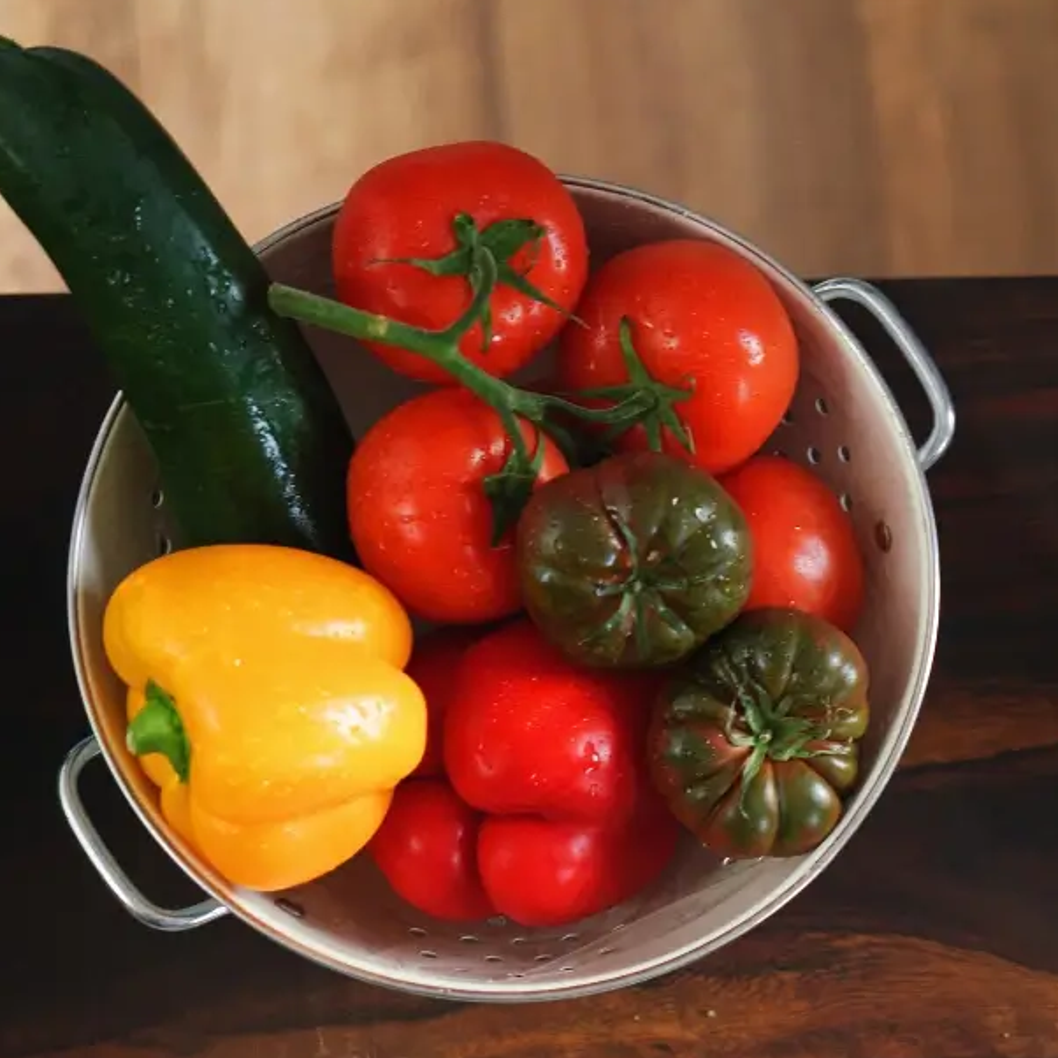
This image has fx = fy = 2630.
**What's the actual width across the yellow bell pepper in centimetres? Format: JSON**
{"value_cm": 9.0}

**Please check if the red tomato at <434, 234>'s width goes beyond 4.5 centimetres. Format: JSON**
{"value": true}

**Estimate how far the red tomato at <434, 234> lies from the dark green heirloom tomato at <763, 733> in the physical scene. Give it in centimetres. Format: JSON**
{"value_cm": 16.0}

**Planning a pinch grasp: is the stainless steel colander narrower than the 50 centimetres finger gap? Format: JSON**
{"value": true}

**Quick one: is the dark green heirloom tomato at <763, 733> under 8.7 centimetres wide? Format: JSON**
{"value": true}

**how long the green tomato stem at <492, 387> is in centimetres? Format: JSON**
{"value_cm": 11.5}

